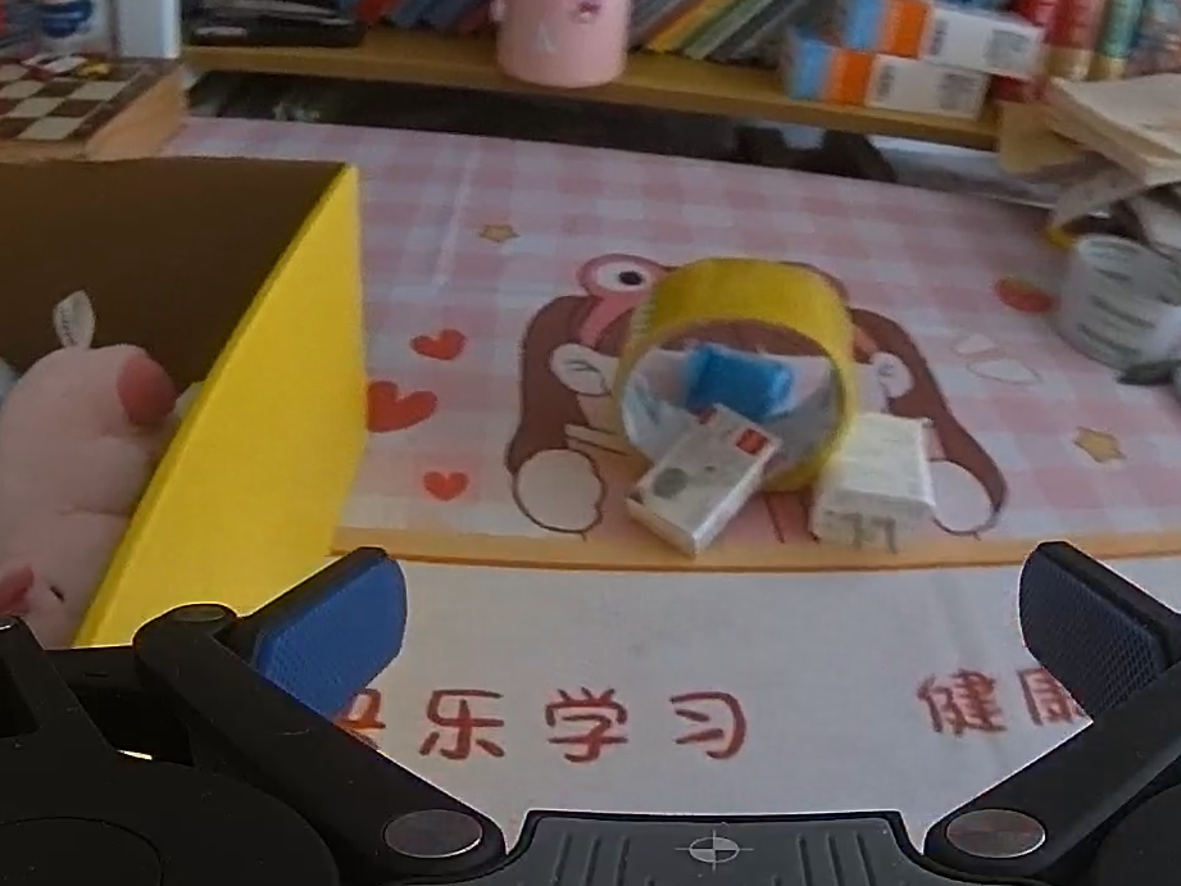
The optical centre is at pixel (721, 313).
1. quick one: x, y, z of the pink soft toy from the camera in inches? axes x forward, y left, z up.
(9.1, 7.2, -1.2)
